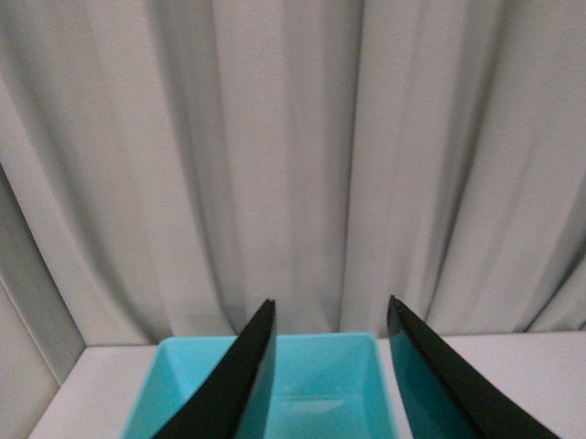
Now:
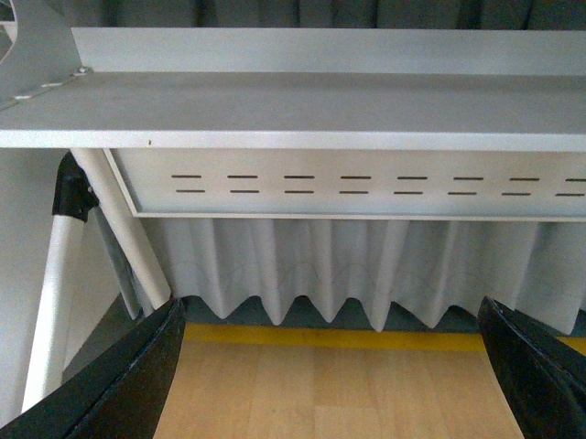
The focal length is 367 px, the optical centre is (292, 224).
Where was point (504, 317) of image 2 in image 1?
on the gripper
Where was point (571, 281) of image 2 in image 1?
out of view
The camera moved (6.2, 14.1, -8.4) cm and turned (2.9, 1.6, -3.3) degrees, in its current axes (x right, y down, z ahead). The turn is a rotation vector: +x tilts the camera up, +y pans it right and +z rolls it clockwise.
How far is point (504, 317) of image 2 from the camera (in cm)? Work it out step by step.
In image 1: it moves with the camera, so can't triangulate
Depth by eye ~ 8.8 cm
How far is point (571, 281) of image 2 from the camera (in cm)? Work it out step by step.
In image 1: out of view, so can't triangulate
Depth by eye ~ 63.7 cm
